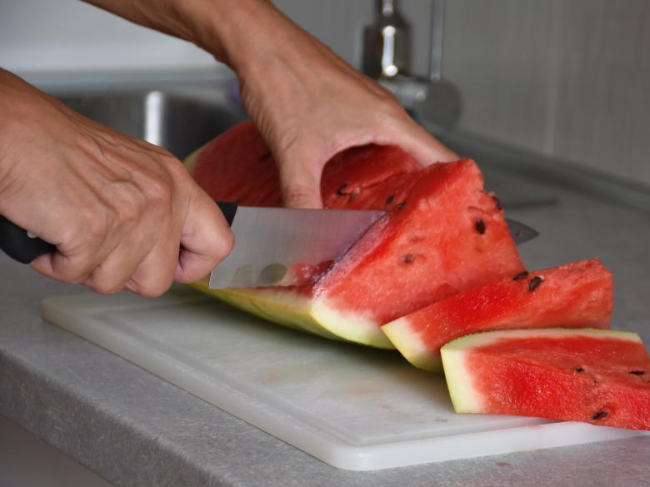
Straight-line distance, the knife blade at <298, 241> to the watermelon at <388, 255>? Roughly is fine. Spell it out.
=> Five centimetres.
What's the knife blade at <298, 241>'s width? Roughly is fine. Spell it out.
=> Four centimetres.
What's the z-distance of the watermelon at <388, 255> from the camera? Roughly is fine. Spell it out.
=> Eighty-nine centimetres.
